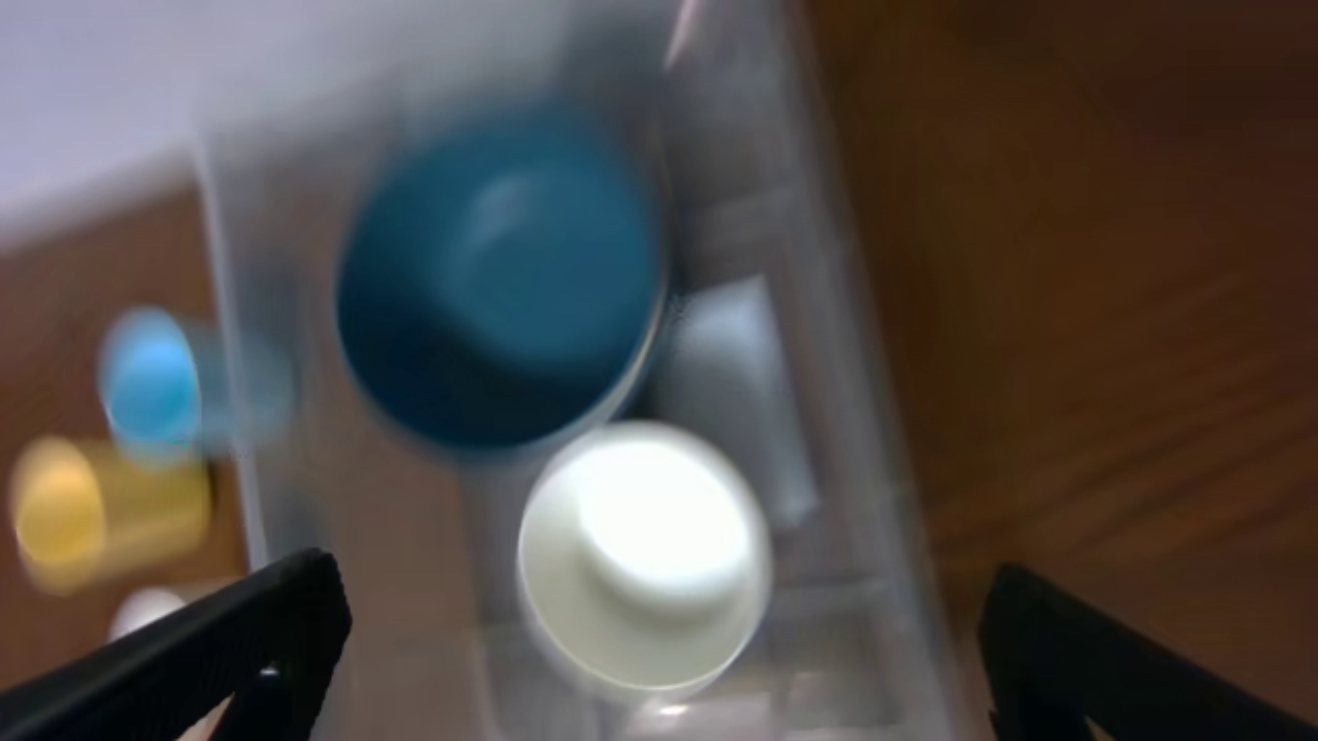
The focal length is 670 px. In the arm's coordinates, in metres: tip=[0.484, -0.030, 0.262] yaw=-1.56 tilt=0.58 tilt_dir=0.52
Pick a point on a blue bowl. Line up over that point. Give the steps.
Blue bowl: at (505, 268)
Spot straight below the gripper: (810, 468)
Gap right in the image ≈ -0.158 m
Gap up in the image ≈ 0.107 m
Image right, in the arm's axes = (cos(yaw), sin(yaw)) = (cos(-1.56), sin(-1.56)) = (0.011, -1.000)
Image up, in the arm's axes = (-sin(yaw), cos(yaw)) = (1.000, 0.011)
Move = gap right × image right + gap up × image up = -0.158 × (0.011, -1.000) + 0.107 × (1.000, 0.011) = (0.105, 0.159) m
New position = tip + move = (0.484, -0.030) + (0.105, 0.159) = (0.589, 0.129) m
Length of the move = √(0.105² + 0.159²) = 0.191 m
Lined up before moving (within 0.02 m)? 0.191 ≥ 0.02, so no
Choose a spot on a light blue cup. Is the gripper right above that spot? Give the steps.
Light blue cup: at (161, 381)
Spot straight below the gripper: (810, 468)
Gap right in the image ≈ -0.377 m
Gap up in the image ≈ 0.044 m
Image right, in the arm's axes = (cos(yaw), sin(yaw)) = (cos(-1.56), sin(-1.56)) = (0.011, -1.000)
Image up, in the arm's axes = (-sin(yaw), cos(yaw)) = (1.000, 0.011)
Move = gap right × image right + gap up × image up = -0.377 × (0.011, -1.000) + 0.044 × (1.000, 0.011) = (0.040, 0.377) m
New position = tip + move = (0.484, -0.030) + (0.040, 0.377) = (0.524, 0.347) m
Length of the move = √(0.040² + 0.377²) = 0.379 m
Lined up (within 0.02 m)? 0.379 ≥ 0.02, so no
